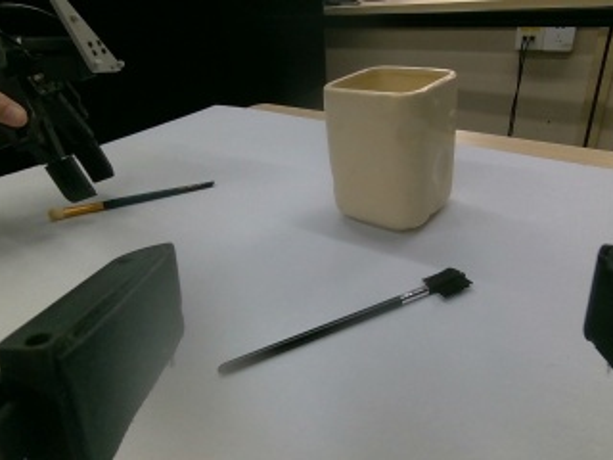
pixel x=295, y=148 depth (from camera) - 52.0 centimeters
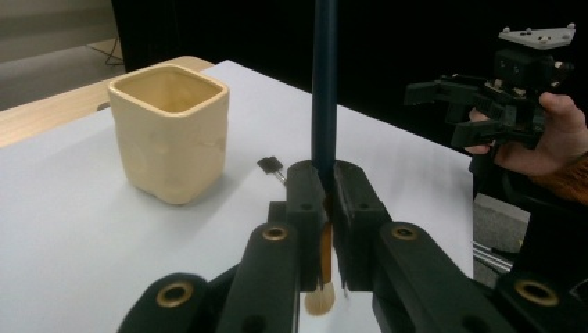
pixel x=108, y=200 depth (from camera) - 29.3 centimeters
